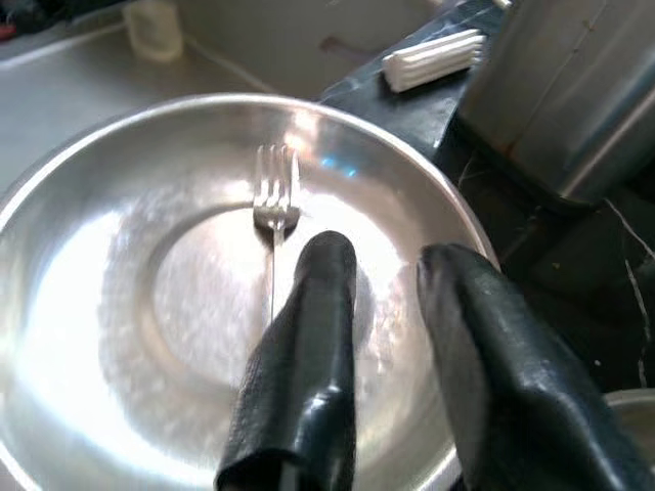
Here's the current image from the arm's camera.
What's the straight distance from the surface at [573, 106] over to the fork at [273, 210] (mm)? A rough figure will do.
162 millimeters

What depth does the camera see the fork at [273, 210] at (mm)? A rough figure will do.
188 millimeters

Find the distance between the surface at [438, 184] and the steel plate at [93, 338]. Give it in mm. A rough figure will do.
153 millimeters

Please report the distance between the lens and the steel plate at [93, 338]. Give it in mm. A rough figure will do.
146 millimeters

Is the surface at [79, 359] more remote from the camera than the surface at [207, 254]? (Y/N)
N

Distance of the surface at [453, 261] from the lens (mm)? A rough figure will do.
85 millimeters

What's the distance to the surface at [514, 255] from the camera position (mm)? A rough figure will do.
217 millimeters

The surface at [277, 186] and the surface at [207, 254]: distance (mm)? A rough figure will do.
46 millimeters

